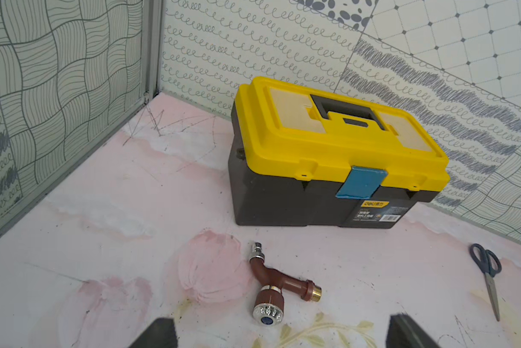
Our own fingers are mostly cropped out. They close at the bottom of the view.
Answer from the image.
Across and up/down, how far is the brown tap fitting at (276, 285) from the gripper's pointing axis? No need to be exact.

1 cm left / 23 cm down

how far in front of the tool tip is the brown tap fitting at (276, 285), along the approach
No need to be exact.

23 cm

